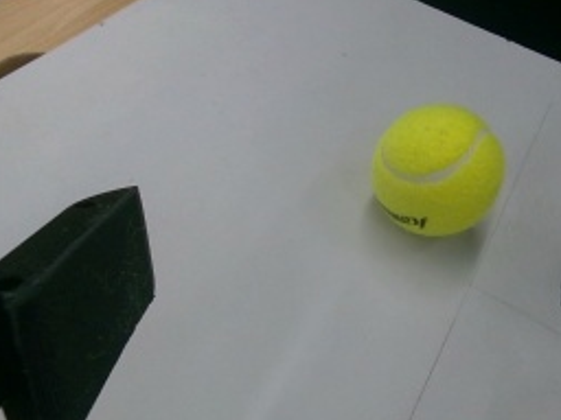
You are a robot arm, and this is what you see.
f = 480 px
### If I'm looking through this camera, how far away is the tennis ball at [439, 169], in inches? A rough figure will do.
9 inches

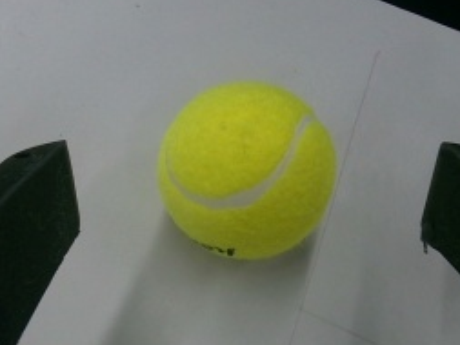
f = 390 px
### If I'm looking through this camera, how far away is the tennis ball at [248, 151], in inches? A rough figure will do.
5 inches

